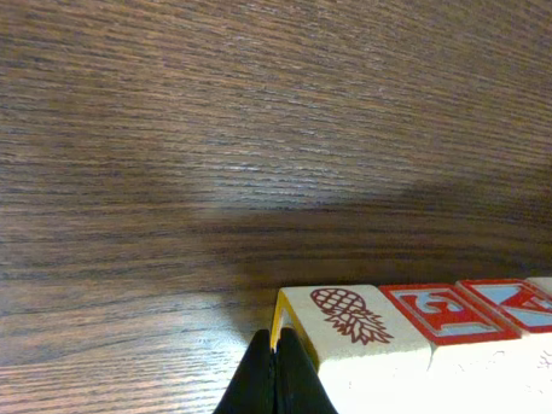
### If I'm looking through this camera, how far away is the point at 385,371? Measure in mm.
Approximately 91 mm.

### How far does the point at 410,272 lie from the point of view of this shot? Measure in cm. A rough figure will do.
The depth is 13 cm.

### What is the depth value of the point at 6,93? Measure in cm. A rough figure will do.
8 cm or so.

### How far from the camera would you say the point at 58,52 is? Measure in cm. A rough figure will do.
8 cm.

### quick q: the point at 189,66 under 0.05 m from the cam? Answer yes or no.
No

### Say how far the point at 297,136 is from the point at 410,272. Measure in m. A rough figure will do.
~0.06 m

